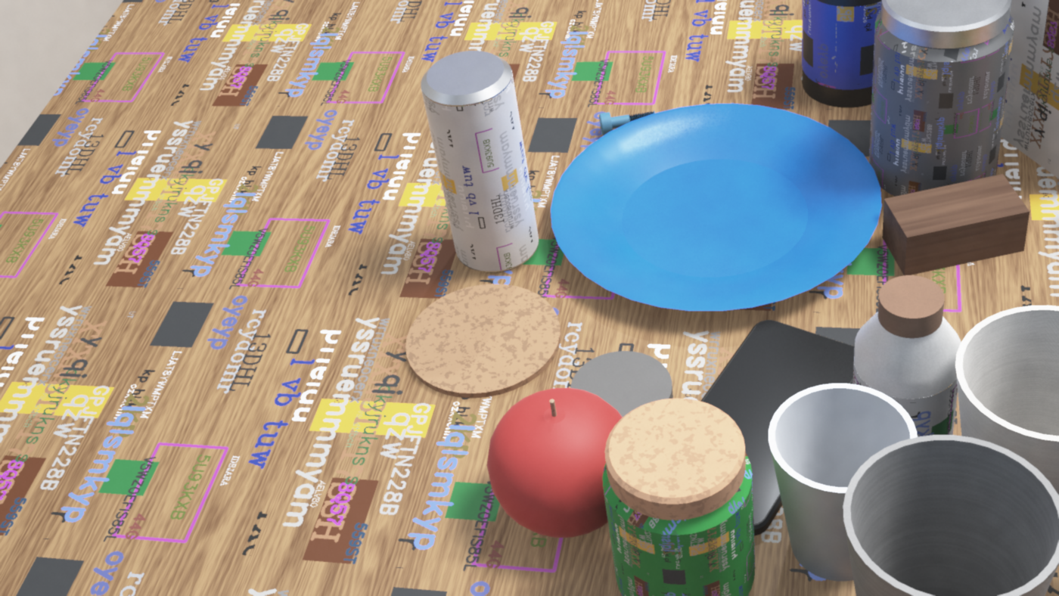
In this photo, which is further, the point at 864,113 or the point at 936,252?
the point at 864,113

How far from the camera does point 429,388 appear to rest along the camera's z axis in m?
0.816

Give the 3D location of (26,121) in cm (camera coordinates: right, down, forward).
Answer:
(-38.0, -13.3, 107.0)

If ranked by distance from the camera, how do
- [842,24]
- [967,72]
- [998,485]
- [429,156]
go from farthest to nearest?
1. [429,156]
2. [842,24]
3. [967,72]
4. [998,485]

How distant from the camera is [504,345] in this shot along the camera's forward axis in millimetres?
829

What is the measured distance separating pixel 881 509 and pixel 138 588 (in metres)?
0.380

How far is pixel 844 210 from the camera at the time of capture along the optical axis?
34.12 inches

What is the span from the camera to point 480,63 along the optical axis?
32.08 inches

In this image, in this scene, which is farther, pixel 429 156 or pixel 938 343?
pixel 429 156

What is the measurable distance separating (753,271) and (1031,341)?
206 millimetres

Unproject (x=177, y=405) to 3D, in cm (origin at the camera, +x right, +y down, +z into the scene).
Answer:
(-20.7, 6.3, 83.2)

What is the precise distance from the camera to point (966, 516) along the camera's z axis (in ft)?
2.049

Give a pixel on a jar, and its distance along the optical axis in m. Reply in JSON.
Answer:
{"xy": [679, 501], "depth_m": 0.611}

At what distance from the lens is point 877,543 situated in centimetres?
62.6

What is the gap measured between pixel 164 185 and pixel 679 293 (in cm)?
39.1

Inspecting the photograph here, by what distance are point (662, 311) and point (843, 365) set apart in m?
0.116

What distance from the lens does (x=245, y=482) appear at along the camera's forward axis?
78.1cm

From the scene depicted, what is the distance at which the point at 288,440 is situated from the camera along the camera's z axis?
0.800 meters
